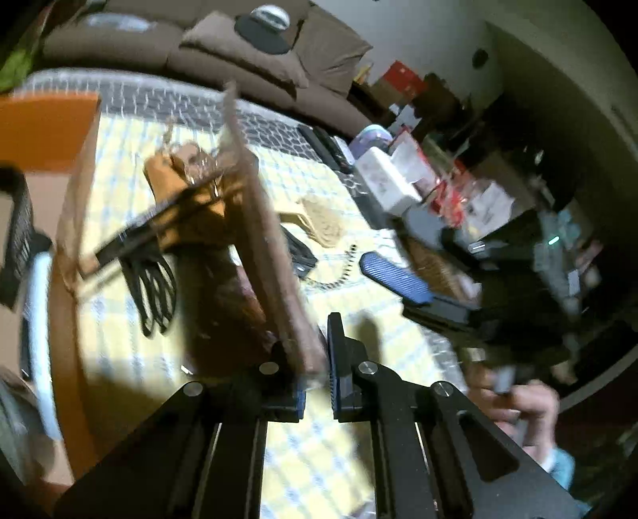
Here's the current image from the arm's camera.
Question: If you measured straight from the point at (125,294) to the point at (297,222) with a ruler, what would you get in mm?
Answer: 249

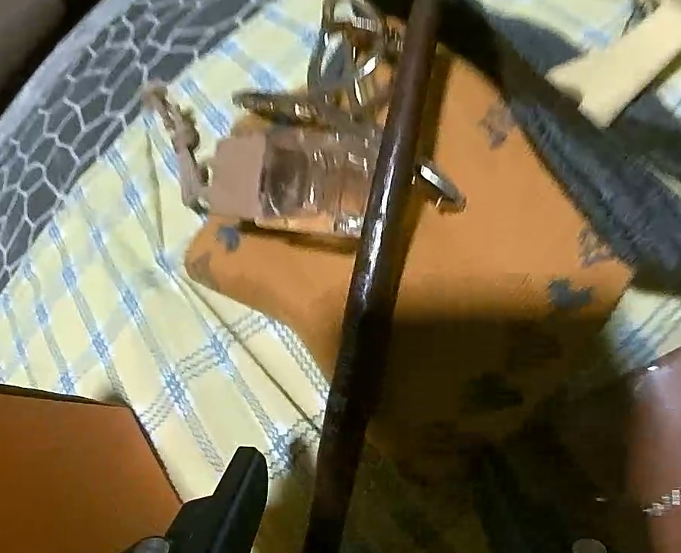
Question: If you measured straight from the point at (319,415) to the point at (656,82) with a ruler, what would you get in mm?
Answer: 181

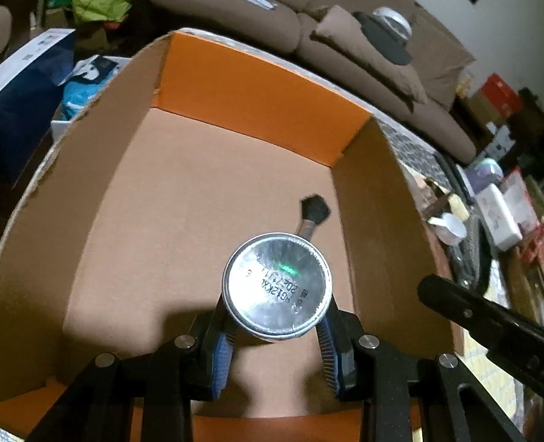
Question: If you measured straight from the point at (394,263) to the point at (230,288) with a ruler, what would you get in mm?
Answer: 179

